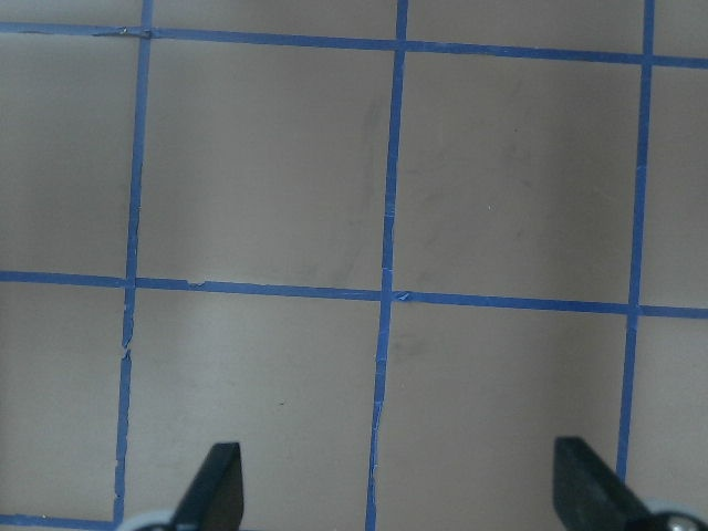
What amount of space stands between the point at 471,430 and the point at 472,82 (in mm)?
334

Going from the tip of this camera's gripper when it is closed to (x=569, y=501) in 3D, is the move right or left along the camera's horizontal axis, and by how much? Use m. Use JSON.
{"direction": "right", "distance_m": 0.044}

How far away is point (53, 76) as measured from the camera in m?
0.489

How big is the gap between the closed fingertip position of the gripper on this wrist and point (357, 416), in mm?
345

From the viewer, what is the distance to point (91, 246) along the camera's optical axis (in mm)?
491

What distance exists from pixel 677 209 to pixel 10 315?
0.650 metres

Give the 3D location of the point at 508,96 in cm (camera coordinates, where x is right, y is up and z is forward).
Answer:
(14.6, 16.3, 49.0)

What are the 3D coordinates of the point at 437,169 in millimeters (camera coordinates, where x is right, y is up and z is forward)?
(78, 94, 491)

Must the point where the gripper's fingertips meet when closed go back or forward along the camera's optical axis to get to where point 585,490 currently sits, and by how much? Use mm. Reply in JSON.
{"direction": "back", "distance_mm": 35}

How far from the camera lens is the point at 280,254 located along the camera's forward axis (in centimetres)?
49.2

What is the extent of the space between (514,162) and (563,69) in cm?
10.0

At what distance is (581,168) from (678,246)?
0.120 meters

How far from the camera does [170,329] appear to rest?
1.616 ft

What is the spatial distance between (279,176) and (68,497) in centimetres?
37.2

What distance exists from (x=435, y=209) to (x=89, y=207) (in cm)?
33.2

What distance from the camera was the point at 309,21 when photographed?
48.9 centimetres

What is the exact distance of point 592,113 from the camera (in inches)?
19.31

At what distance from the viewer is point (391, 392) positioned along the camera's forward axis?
494 mm

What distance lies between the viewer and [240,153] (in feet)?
1.610

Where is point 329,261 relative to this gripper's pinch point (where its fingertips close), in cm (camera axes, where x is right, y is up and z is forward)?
(-3.7, 6.3, 33.2)

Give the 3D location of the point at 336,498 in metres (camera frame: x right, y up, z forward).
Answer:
(-0.018, -0.223, 0.495)

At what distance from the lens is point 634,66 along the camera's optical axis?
1.607 feet
